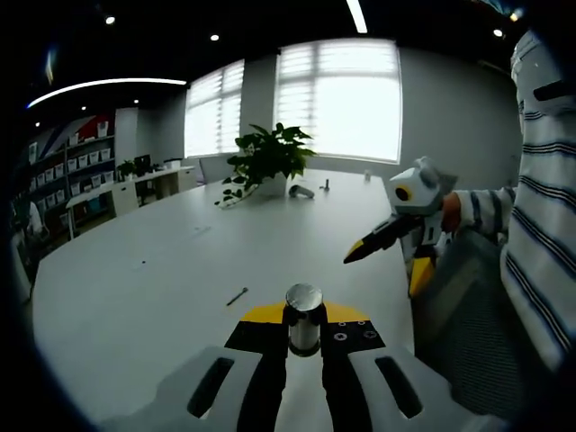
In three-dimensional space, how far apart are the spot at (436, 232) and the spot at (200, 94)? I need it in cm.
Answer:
around 441.5 cm
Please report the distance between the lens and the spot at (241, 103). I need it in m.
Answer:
around 2.561 m
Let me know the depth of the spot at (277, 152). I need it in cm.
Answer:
around 83.1 cm
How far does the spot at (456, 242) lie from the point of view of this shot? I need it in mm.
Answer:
around 243 mm
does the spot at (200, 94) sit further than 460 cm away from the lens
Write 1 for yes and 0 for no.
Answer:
0
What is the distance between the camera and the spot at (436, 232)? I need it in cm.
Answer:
around 24.8 cm
